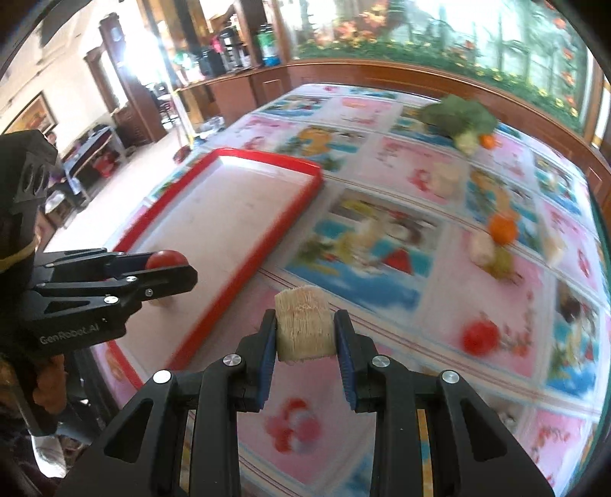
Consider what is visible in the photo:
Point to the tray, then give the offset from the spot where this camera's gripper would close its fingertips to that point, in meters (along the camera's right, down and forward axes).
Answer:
[229, 215], offset (-0.090, -0.085, 0.142)

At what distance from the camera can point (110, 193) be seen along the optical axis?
85.69 inches

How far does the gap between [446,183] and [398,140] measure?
0.470ft

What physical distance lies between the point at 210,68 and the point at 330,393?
1.84 m

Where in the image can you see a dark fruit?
[569, 305]

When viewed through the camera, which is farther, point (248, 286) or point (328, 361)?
point (248, 286)

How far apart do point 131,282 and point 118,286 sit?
0.44 inches

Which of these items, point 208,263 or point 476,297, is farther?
point 208,263

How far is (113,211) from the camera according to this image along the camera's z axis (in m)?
1.87

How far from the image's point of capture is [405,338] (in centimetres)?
16.3

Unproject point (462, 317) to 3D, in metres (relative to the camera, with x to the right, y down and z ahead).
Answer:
(0.134, 0.052, 0.160)

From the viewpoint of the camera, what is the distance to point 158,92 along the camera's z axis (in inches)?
99.59

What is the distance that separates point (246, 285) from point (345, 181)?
168 mm

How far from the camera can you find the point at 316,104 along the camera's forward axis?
0.44m

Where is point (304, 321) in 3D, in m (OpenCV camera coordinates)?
(0.001, 0.032, 0.110)

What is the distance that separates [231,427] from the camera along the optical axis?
4.8 centimetres

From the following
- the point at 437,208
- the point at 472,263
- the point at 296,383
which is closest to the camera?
the point at 296,383

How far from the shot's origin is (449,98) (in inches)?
10.59

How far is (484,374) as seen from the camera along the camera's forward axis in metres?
0.13

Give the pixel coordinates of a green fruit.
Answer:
[500,264]
